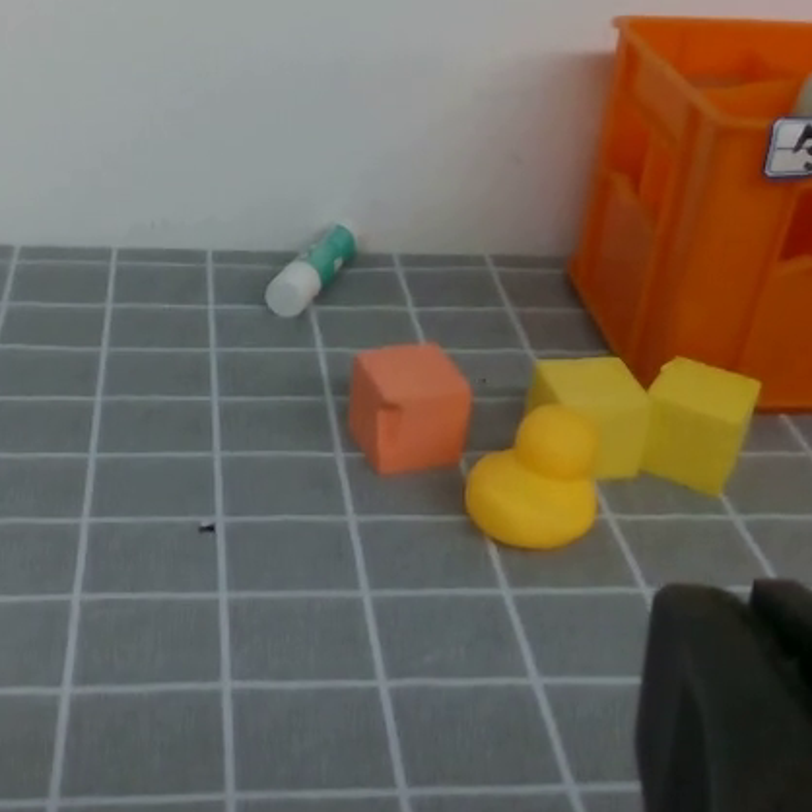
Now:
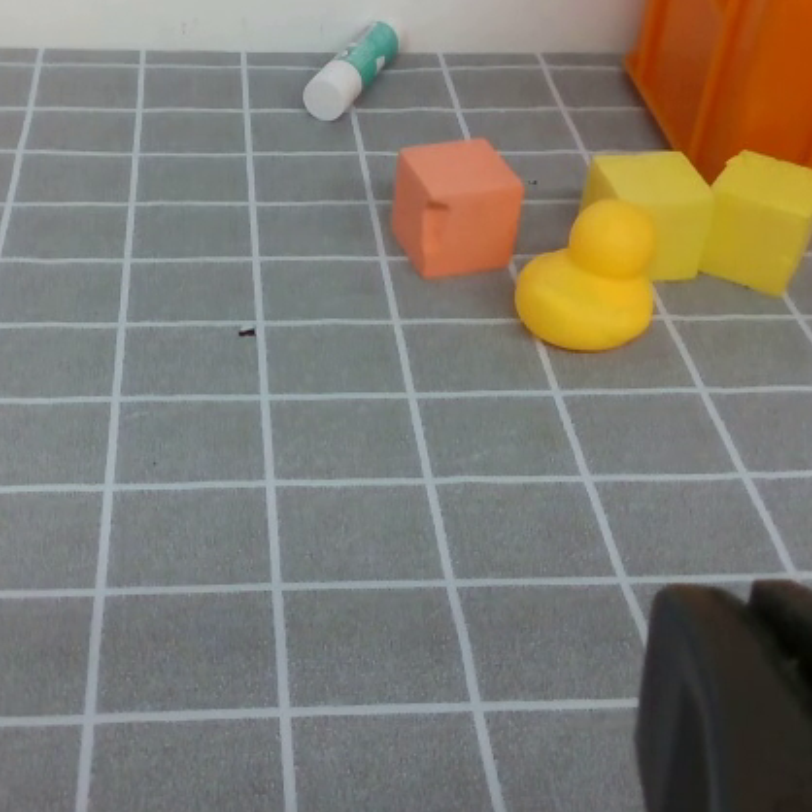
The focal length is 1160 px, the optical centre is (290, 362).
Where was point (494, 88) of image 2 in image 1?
[446, 288]
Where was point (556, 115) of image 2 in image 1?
[503, 315]
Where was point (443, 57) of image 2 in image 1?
[398, 257]
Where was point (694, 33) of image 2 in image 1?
[629, 245]
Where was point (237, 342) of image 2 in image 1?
[198, 539]
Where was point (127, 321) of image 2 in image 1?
[90, 516]
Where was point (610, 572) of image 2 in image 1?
[558, 779]
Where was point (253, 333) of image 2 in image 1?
[213, 528]
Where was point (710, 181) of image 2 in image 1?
[646, 387]
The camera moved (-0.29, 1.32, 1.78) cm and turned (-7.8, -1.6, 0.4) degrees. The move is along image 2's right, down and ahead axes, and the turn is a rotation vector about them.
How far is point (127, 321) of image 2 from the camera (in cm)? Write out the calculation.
In image 1: (90, 516)
Lens distortion: small
Corrected for the turn = (90, 516) rotated by (7.8, 1.6, -0.4) degrees = (125, 358)
Shift in y = 358 − 321 = 37 px
Pixels from centre = 358 − 362 = -4 px
Depth = (focal length × move down − pixels from centre × move ahead) ÷ shift = (1160 × 1.32 − (-4) × 1.78) ÷ 37 = (1531.2 − (-7.12)) ÷ 37 = 1538.32 ÷ 37 = 41.6 cm
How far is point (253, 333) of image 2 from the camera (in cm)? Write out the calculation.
In image 1: (213, 528)
Lens distortion: small
Corrected for the turn = (213, 528) rotated by (7.8, 1.6, -0.4) degrees = (247, 369)
Shift in y = 369 − 333 = 36 px
Pixels from centre = 369 − 362 = 7 px
Depth = (focal length × move down − pixels from centre × move ahead) ÷ shift = (1160 × 1.32 − 7 × 1.78) ÷ 36 = (1531.2 − 12.46) ÷ 36 = 1518.74 ÷ 36 = 42.2 cm
